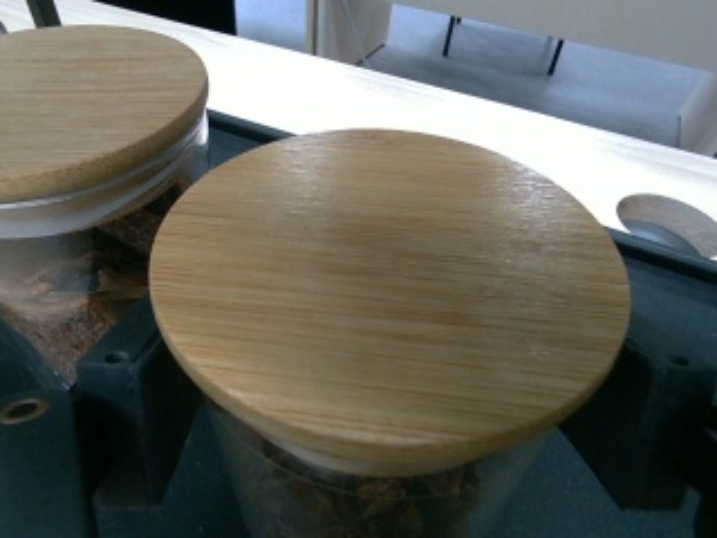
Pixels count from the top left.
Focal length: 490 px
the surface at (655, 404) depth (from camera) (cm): 6.7
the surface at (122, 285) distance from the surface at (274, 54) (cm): 30.3
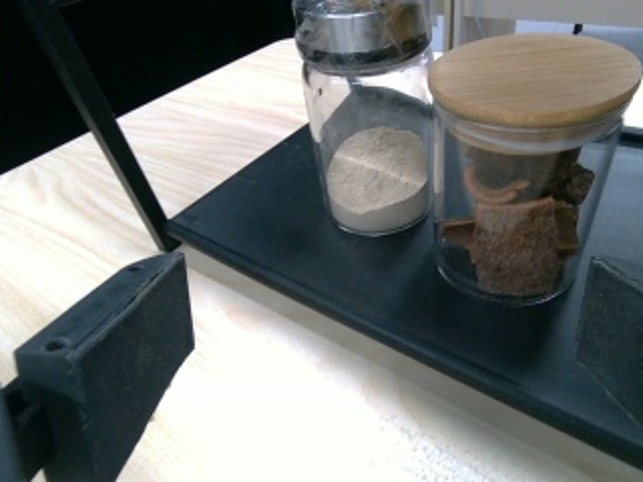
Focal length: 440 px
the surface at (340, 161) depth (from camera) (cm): 20.1
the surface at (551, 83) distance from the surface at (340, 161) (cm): 9.3
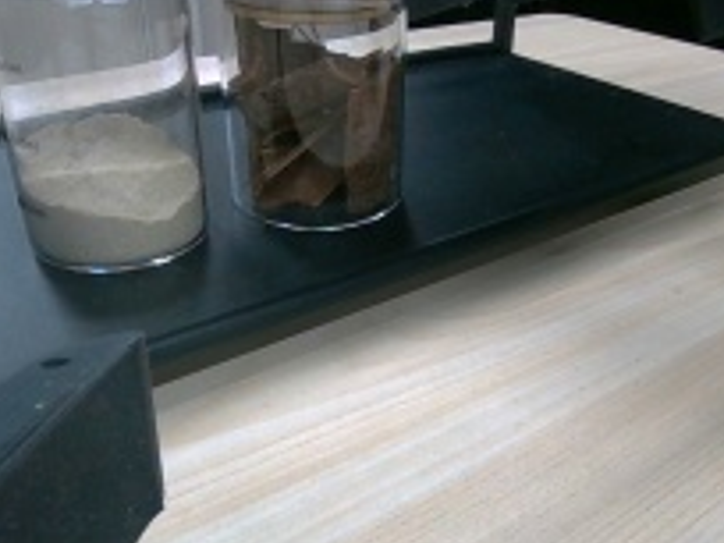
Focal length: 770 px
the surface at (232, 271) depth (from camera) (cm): 25.1
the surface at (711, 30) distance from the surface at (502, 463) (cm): 11.0
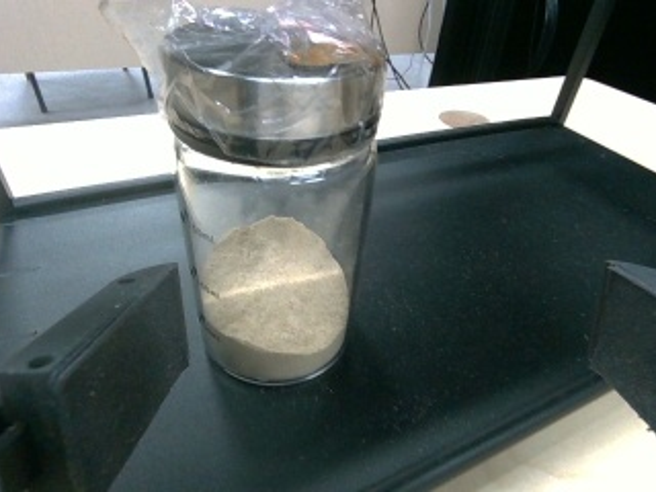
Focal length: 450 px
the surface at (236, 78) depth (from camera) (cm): 9.4
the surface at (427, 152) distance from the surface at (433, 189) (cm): 4.8
